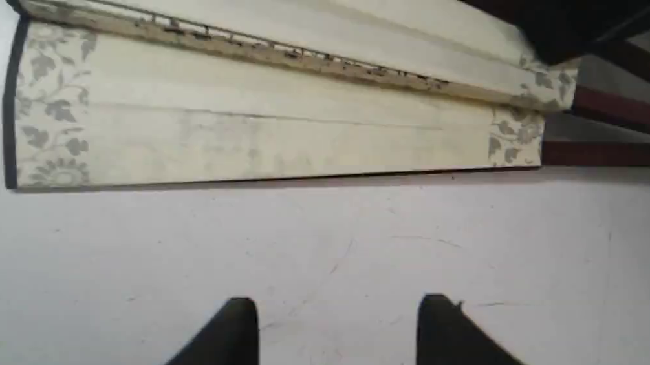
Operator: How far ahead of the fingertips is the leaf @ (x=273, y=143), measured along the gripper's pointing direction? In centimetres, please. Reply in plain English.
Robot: Something like 11.0 cm.
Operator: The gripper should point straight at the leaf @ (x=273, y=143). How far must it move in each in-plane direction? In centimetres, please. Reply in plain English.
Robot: 2.3 cm to the left and 1.4 cm up, roughly.
